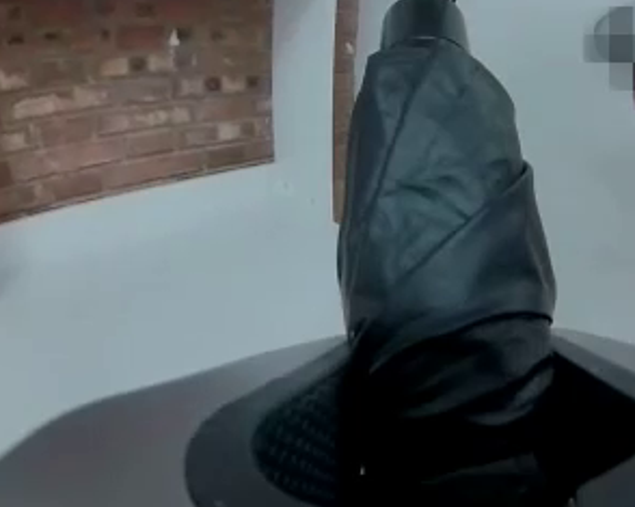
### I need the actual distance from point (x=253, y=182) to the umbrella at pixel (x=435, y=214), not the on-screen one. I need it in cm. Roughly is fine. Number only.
77

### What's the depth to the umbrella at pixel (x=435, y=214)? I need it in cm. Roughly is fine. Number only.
8

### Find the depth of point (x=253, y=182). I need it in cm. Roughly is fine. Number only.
81

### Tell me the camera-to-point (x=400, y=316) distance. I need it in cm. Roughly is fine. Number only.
9

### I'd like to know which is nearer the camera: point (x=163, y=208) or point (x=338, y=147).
point (x=163, y=208)

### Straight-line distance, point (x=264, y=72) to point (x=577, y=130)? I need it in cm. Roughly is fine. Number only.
78

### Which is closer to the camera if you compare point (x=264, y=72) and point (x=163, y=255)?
point (x=163, y=255)

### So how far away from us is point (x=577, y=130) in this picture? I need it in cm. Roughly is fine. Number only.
46

